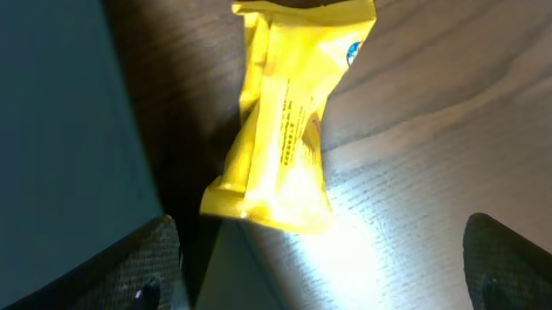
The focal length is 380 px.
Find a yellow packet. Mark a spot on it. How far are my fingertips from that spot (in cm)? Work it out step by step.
Where the fingertips would meet: at (315, 245), depth ≈ 9.5 cm
Yellow packet: at (304, 42), depth ≈ 16.1 cm
Forward = object depth - fingertip depth = 16.1 - 9.5 = 6.6 cm
Right of the fingertips ≈ -0.5 cm
Down from the fingertips ≈ -6.2 cm
Total distance = √(forward² + right² + down²) = √(6.6² + (-0.5)² + (-6.2)²) = 9.1 cm
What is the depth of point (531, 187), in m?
0.224
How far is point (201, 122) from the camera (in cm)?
20.1
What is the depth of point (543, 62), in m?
0.200
